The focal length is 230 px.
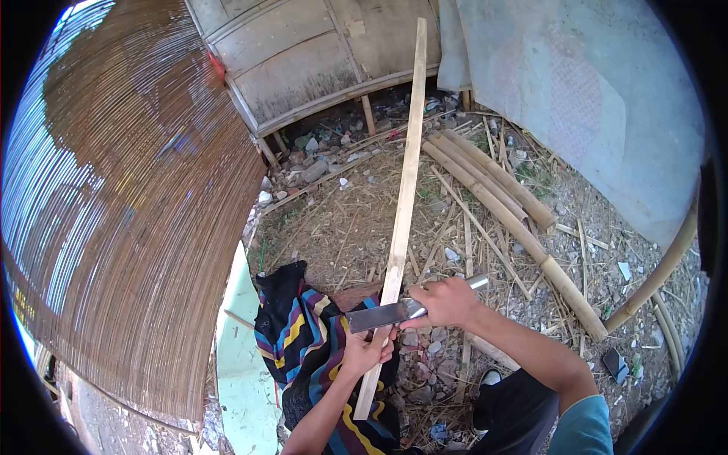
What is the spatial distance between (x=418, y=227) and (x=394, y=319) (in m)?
0.898

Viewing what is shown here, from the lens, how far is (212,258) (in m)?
1.217

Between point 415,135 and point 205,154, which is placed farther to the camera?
point 205,154

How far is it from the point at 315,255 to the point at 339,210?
13.27 inches

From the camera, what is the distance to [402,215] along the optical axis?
38.7 centimetres

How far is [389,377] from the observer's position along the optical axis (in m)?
0.654

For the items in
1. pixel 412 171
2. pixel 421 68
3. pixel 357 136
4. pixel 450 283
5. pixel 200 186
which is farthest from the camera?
pixel 357 136

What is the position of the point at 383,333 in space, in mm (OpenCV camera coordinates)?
(40, 188, 347)

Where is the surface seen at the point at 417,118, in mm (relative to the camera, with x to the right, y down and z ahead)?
(114, -197, 421)

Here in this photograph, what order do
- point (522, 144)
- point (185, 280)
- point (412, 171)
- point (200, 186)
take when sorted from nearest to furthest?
point (412, 171) < point (185, 280) < point (200, 186) < point (522, 144)

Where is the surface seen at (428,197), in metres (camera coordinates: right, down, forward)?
(0.390, -0.114, 1.281)

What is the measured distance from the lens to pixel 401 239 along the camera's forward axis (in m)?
0.381

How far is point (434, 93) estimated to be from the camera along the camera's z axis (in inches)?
88.37

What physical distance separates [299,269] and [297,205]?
0.556 meters

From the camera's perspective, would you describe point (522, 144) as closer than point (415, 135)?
No

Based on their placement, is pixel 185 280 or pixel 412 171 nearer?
pixel 412 171

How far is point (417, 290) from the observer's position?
14.42 inches

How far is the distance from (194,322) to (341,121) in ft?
8.426

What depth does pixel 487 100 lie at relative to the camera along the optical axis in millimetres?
1034

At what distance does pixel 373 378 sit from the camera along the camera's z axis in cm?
33.9

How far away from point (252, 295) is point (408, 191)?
1198mm

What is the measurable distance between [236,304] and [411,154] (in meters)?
1.323

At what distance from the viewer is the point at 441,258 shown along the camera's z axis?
1.039 m
